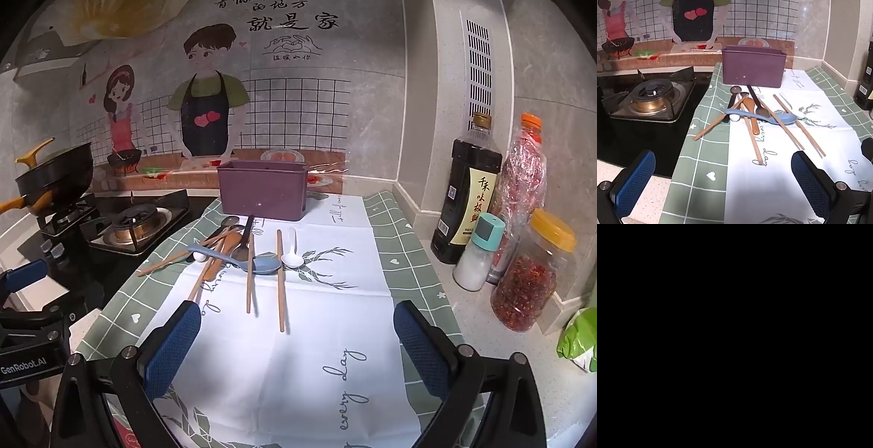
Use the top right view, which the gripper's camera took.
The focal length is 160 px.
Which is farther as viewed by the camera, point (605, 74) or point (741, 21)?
point (605, 74)

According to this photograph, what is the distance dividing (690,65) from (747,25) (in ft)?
0.907

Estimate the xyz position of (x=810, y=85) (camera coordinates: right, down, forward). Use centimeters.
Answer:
(26.3, -8.7, 50.8)

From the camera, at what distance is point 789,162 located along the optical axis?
25.6 centimetres

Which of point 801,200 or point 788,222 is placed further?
point 801,200

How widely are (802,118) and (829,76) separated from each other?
0.318 meters

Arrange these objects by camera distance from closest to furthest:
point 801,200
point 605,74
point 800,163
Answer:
point 800,163 < point 801,200 < point 605,74

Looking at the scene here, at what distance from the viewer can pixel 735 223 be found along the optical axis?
0.171 meters

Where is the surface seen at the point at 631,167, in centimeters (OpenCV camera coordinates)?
(-5.8, 3.3, 7.4)

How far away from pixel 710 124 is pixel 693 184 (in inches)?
4.84

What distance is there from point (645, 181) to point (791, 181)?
0.216 m

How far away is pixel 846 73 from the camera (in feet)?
1.470

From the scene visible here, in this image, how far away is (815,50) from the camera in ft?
1.902

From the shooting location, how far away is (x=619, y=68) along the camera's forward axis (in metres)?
0.603

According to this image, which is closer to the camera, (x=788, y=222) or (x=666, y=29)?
(x=788, y=222)

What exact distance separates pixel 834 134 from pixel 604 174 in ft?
1.528

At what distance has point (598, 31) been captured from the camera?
0.495 metres

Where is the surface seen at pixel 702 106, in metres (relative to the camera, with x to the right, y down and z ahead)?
(-0.072, -0.011, 0.354)

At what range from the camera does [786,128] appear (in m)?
0.313

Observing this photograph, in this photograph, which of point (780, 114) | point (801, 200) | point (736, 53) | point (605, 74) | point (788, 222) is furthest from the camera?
point (605, 74)

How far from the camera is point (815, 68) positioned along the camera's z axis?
59.1cm

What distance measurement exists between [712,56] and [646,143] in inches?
17.23

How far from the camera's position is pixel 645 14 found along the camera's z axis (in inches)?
19.17
